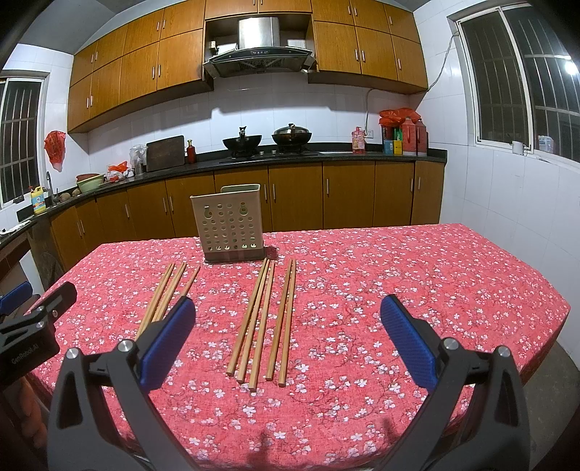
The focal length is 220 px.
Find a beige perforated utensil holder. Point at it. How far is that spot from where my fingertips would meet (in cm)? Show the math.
Where the fingertips would meet: at (290, 297), depth ≈ 12.9 cm
Beige perforated utensil holder: at (228, 218), depth ≈ 41.4 cm
Forward = object depth - fingertip depth = 41.4 - 12.9 = 28.5 cm
Right of the fingertips ≈ -11.6 cm
Down from the fingertips ≈ -7.1 cm
Straight-line distance = sqrt(forward^2 + right^2 + down^2) = sqrt(28.5^2 + (-11.6)^2 + (-7.1)^2) = 31.6 cm
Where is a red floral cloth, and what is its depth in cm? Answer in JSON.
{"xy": [349, 398], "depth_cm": 17.4}
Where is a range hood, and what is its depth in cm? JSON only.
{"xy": [258, 53], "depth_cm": 124.7}
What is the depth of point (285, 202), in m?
1.586
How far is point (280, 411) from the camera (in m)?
0.167
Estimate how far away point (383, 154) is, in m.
1.700
